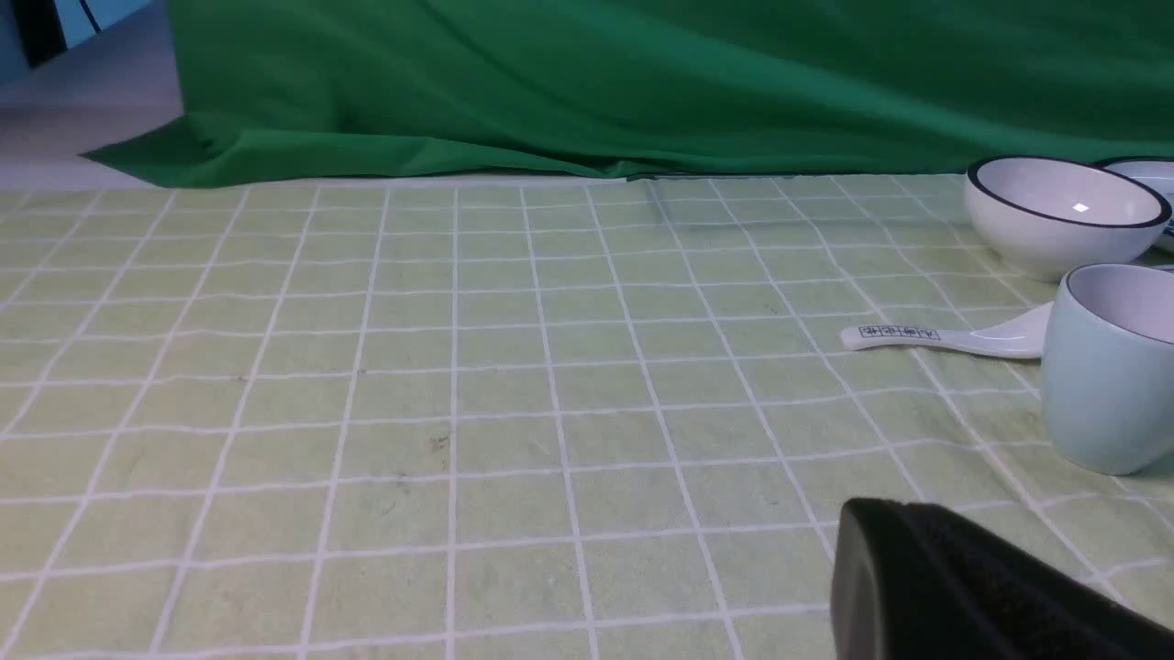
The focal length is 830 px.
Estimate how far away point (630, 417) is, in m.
0.383
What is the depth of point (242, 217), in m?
0.547
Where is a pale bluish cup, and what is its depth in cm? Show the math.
Location: (1110, 366)
Opposite edges: (1107, 264), (1107, 474)
Size in the image = 474 - 264 = 210 px
Real size ≈ 9.2 cm
Depth = focal length · real size / size in the image = 830 · 9.2 / 210 = 36.4 cm
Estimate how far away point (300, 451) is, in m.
0.353
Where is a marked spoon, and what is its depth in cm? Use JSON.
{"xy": [945, 337], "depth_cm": 43.9}
